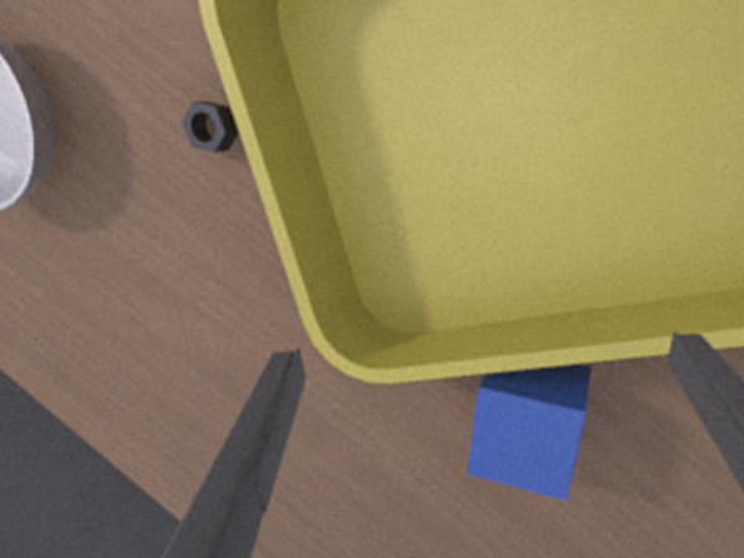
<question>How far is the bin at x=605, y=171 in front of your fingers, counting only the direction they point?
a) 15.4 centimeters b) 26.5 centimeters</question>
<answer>a</answer>
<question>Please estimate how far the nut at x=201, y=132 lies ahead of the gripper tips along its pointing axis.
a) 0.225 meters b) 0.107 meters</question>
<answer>a</answer>
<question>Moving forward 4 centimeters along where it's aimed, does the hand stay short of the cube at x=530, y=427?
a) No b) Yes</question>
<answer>b</answer>
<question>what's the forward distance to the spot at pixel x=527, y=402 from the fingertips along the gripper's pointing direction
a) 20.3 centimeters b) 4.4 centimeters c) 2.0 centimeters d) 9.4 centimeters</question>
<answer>d</answer>
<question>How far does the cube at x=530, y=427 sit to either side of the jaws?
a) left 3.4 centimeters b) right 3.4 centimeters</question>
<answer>b</answer>
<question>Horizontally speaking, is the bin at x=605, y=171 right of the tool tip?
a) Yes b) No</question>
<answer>a</answer>
